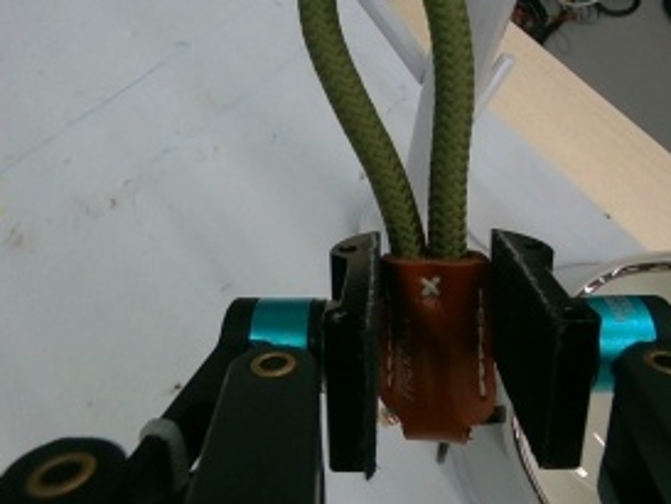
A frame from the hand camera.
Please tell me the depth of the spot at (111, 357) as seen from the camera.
0.289 m
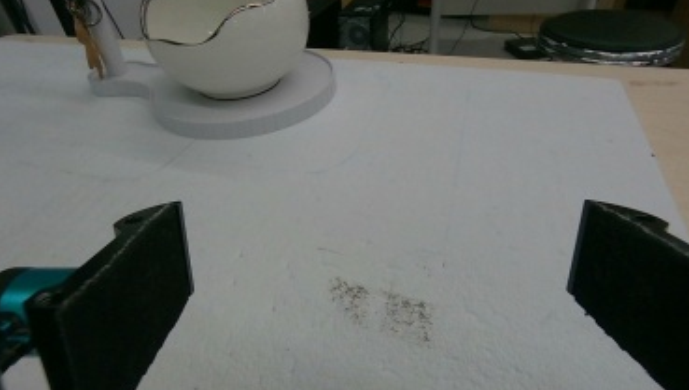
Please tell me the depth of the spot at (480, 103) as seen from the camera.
0.341 m
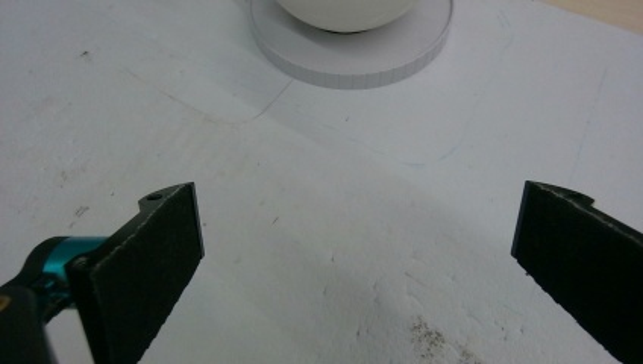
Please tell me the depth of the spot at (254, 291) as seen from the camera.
0.188 m
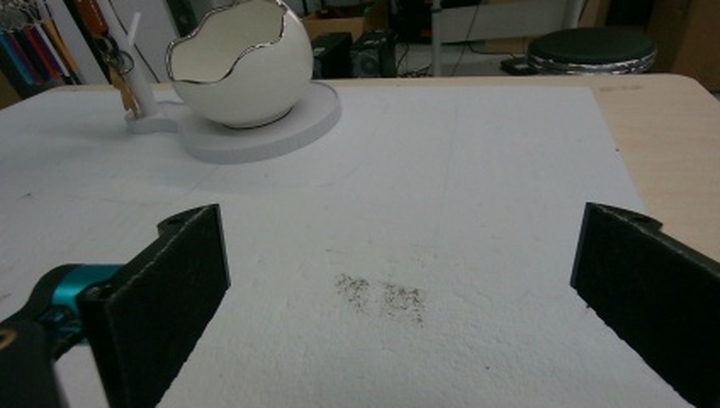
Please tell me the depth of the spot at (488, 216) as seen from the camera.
0.237 m
